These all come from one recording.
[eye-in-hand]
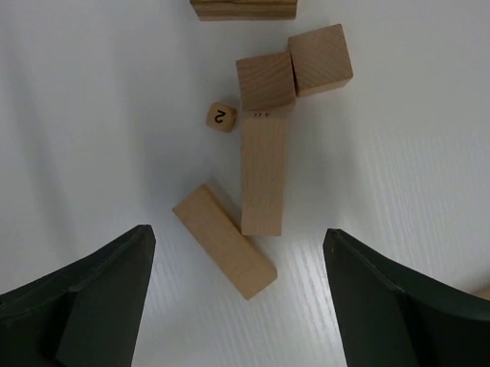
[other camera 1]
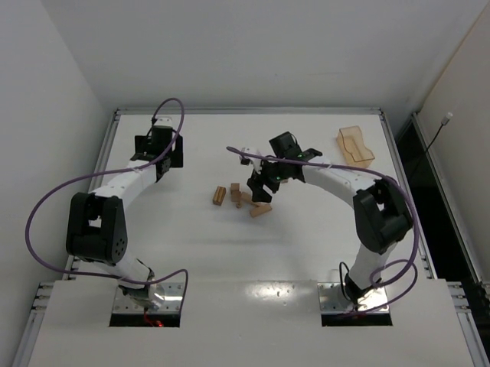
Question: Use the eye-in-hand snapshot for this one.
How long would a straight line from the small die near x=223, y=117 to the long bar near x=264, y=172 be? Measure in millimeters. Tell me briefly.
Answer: I get 43 millimetres.

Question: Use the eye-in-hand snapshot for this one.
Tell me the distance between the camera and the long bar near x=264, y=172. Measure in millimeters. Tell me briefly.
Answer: Somewhere near 207 millimetres.

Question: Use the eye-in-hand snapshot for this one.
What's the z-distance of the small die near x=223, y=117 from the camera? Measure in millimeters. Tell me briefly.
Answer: It's 223 millimetres away.

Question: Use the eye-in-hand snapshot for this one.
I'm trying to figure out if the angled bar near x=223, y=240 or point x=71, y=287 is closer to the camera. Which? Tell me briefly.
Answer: Point x=71, y=287, it seems.

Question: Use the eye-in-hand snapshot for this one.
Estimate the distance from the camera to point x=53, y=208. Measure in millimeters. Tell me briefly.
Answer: 250 millimetres from the camera.

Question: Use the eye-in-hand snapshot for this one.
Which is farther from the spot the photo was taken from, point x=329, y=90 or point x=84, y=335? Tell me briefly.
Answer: The more distant is point x=329, y=90.

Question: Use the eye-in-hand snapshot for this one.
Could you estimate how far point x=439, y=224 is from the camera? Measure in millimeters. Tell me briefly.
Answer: 231 millimetres.

